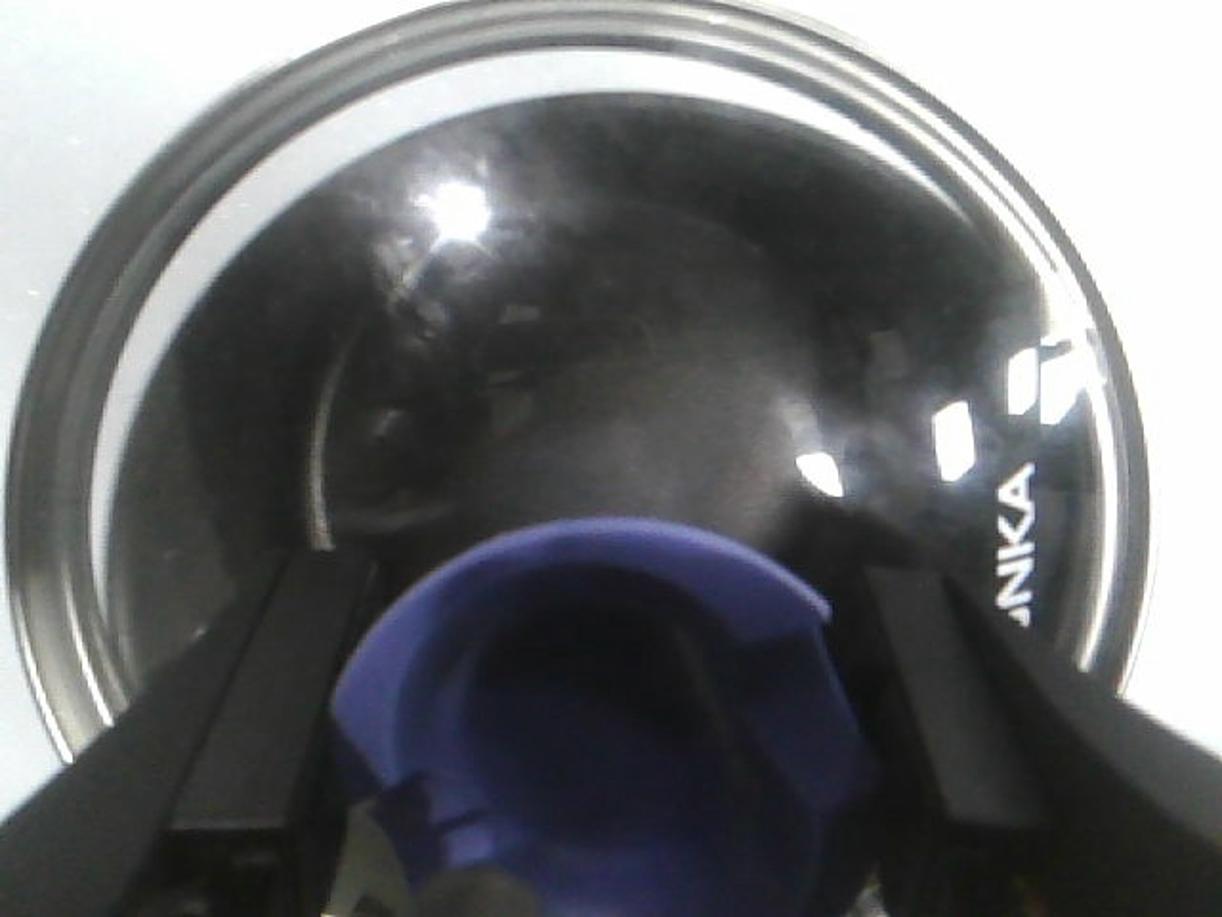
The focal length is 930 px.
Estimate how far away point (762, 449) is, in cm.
22.3
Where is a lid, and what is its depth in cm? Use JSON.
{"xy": [573, 346], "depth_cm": 21.9}
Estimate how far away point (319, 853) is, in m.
0.080
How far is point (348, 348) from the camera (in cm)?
21.8
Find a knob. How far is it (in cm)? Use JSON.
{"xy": [594, 648], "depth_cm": 9.8}
